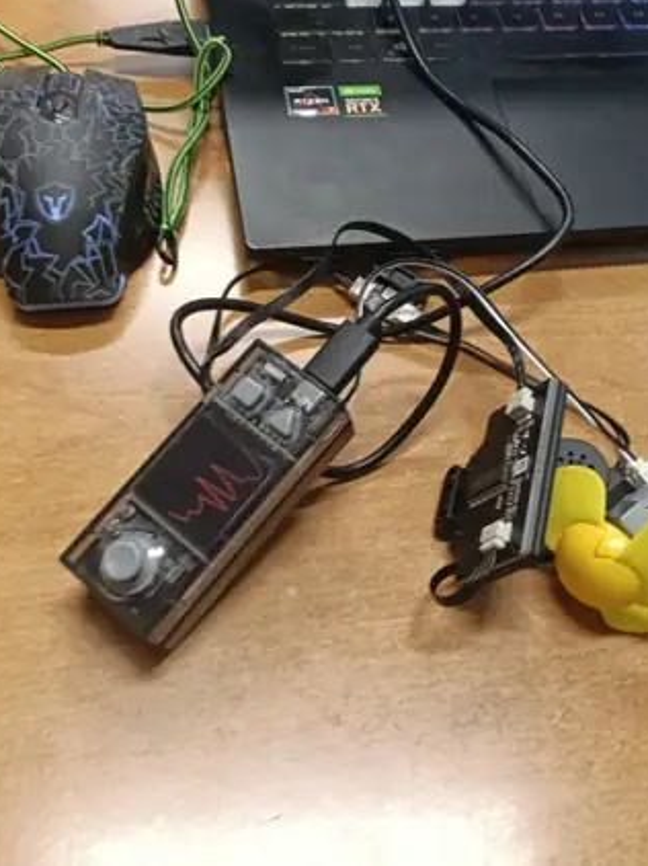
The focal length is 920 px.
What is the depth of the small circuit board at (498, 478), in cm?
28.9
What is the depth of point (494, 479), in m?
0.282
